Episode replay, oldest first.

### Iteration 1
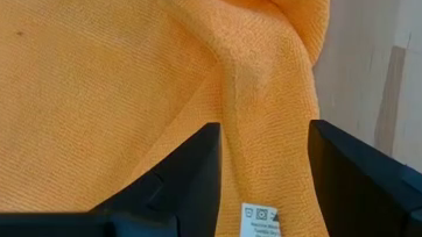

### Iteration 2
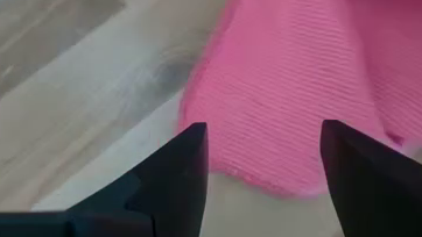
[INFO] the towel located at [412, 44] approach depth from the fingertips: 4 cm
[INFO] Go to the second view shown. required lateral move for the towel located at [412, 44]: right
